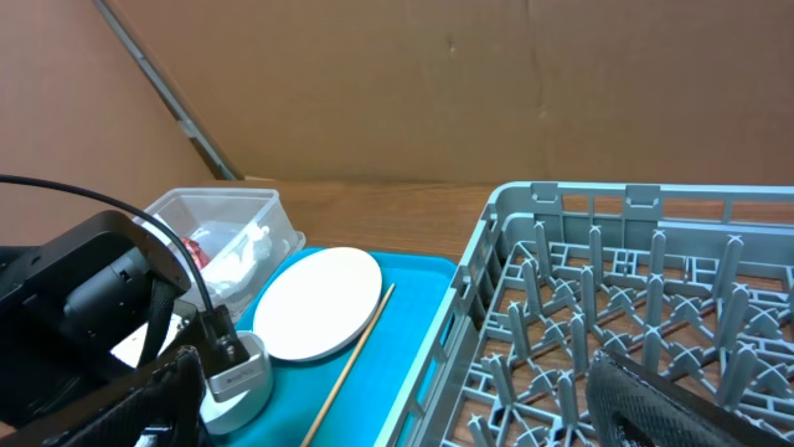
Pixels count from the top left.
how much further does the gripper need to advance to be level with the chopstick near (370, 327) Around 323 millimetres forward.
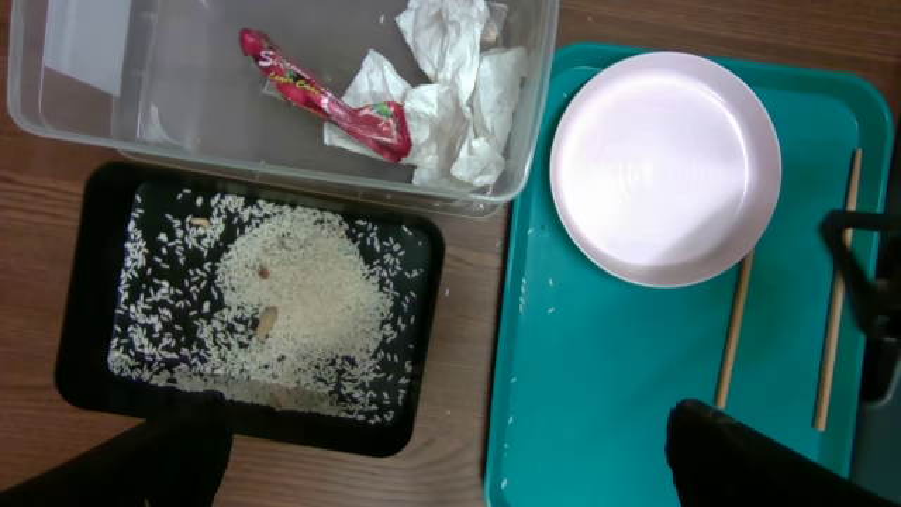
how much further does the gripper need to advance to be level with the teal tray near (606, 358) Around 237 millimetres forward.
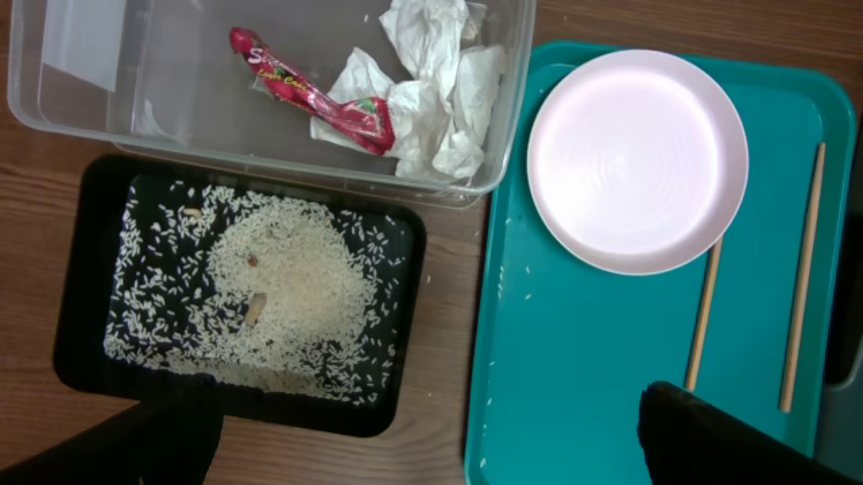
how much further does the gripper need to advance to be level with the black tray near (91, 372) Around 213 millimetres forward.
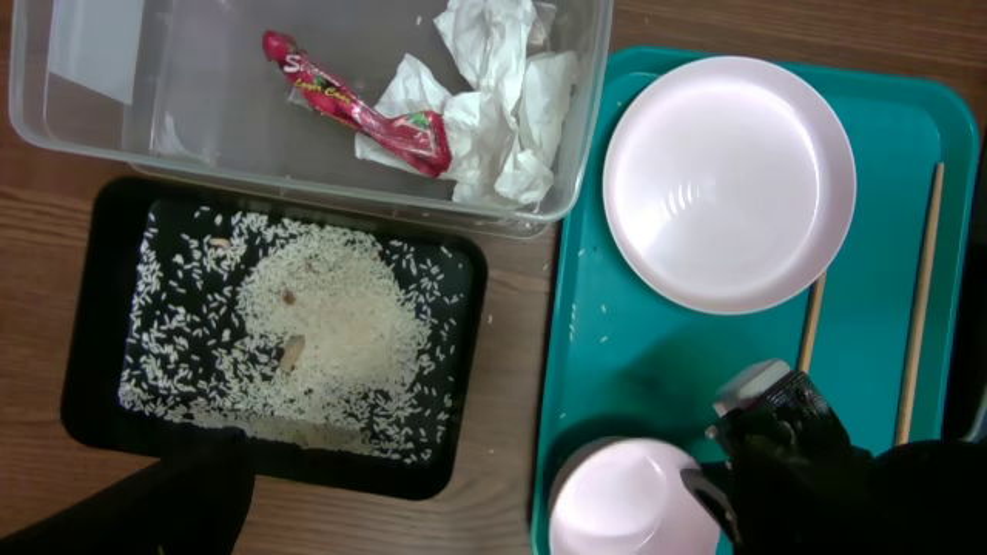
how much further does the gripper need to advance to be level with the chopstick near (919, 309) Around 266 millimetres forward.
